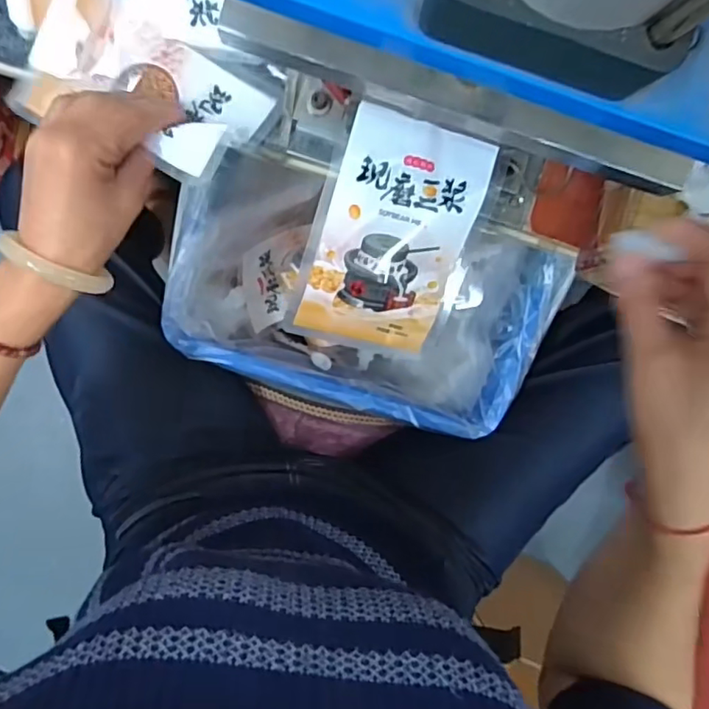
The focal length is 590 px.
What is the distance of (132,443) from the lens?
1.860 ft

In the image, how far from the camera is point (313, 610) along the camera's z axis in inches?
10.83

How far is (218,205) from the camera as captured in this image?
1.797 ft

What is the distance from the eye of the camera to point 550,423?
1.947 ft

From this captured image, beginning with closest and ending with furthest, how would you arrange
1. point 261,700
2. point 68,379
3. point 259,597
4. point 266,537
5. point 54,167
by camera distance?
point 261,700
point 259,597
point 54,167
point 266,537
point 68,379

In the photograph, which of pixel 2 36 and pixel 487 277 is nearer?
pixel 2 36

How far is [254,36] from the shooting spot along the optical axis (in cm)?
26.8

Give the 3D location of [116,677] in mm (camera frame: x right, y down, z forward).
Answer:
(-92, 124, 226)

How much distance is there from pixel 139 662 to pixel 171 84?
35.1 cm

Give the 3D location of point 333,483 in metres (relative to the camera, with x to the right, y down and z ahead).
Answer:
(-0.020, 0.116, 0.532)

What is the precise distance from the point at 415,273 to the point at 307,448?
325 millimetres

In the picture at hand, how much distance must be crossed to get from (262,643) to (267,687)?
1.8 centimetres

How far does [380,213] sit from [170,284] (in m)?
0.267

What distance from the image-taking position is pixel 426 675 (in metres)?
0.259

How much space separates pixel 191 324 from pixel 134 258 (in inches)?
6.16

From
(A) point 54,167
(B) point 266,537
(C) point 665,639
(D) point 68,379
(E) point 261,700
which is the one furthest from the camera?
(D) point 68,379

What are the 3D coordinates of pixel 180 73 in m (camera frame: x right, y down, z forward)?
(-0.120, -0.194, 0.392)

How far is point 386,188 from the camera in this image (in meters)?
0.368

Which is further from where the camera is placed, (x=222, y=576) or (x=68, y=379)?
(x=68, y=379)

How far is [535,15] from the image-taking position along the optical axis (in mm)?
165

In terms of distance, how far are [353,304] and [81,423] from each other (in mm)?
347

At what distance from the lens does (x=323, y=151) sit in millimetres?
420

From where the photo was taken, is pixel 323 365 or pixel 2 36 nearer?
pixel 2 36
